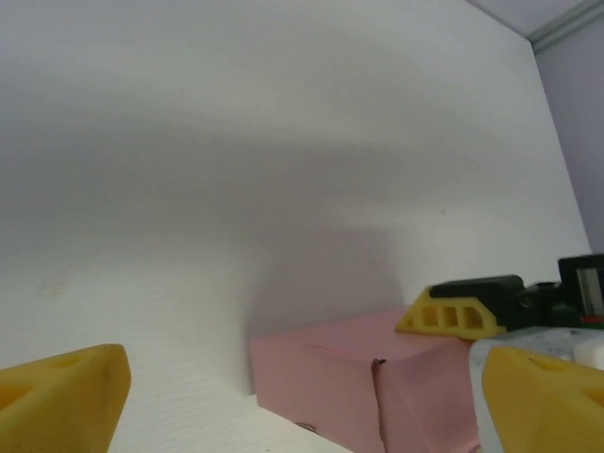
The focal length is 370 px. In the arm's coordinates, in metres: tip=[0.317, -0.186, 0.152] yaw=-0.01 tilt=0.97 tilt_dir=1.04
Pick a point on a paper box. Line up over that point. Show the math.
Paper box: pixel (330, 377)
Where the gripper would land: (156, 359)
Gap right in the picture ≈ 0.057 m
Gap up in the picture ≈ -0.007 m
Picture right, in the arm's axes = (cos(yaw), sin(yaw)) = (cos(-0.01), sin(-0.01)) = (1.000, -0.010)
Picture up, in the arm's axes = (-sin(yaw), cos(yaw)) = (0.010, 1.000)
Move = gap right × picture right + gap up × picture up = 0.057 × (1.000, -0.010) + (-0.007) × (0.010, 1.000) = (0.057, -0.008) m
Goal = tip + move = (0.317, -0.186) + (0.057, -0.008) = (0.374, -0.194) m
Length of the move = √(0.057² + (-0.008)²) = 0.058 m
Lined up before the move (within 0.02 m)? 0.058 ≥ 0.02, so no
